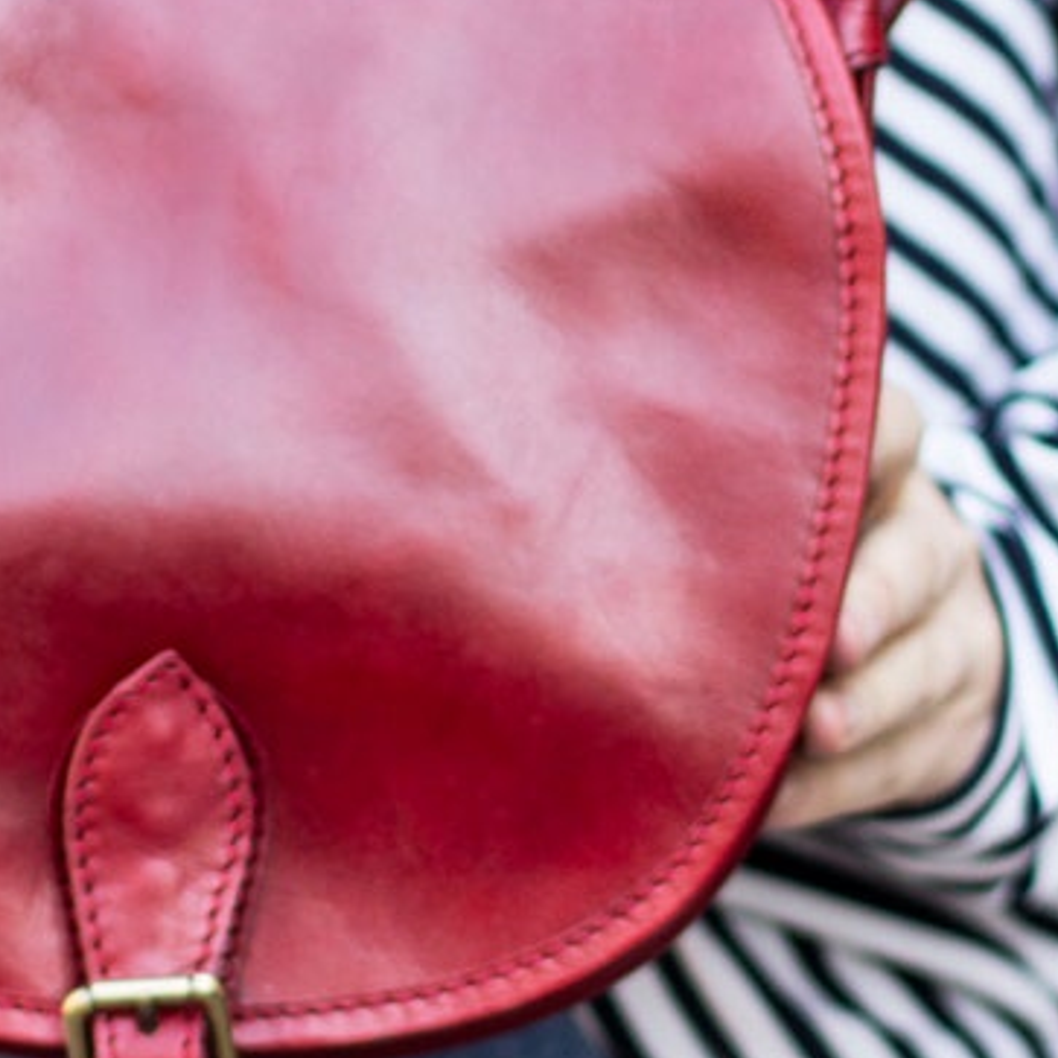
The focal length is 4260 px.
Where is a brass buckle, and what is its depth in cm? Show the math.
Position in the image: (147, 1009)
Endpoints: (65, 1021), (228, 1018)
Span in the image = sqrt((228 - 65)**2 + (1021 - 1018)**2) = 163 px
True span ~ 2.8 cm
Depth = focal length * true span / span in the image = 4260 * 2.8 / 163 = 73.2 cm
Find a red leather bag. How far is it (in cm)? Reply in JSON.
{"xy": [176, 406], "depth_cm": 74.2}
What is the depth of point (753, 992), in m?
0.869
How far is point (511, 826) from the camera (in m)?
0.743
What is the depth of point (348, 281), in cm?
74.8
